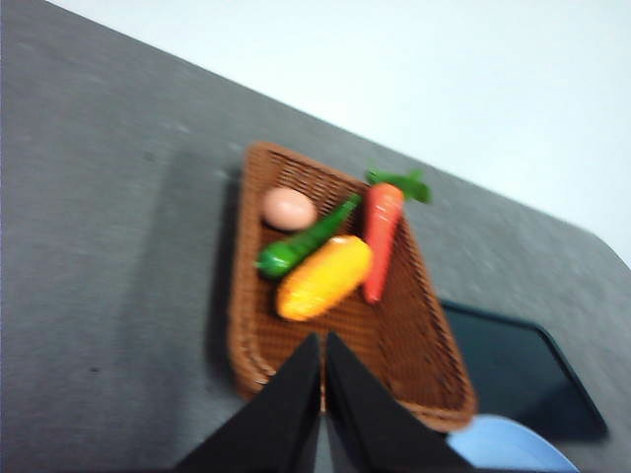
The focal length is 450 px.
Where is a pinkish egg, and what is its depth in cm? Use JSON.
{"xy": [289, 208], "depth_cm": 44.5}
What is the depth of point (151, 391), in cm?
29.4
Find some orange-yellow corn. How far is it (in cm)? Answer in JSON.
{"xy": [323, 277], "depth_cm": 37.6}
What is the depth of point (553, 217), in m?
1.057
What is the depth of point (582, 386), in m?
0.548
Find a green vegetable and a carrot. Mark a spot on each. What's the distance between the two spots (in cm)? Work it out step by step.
Green vegetable: at (304, 241), depth ≈ 42.1 cm
Carrot: at (379, 237), depth ≈ 46.5 cm
Offset across the image ≈ 7.6 cm
Depth offset = 46.5 − 42.1 = 4.4 cm
Straight-line distance = √(offset across the image² + depth offset²) = √(7.6² + 4.4²) = 8.8 cm
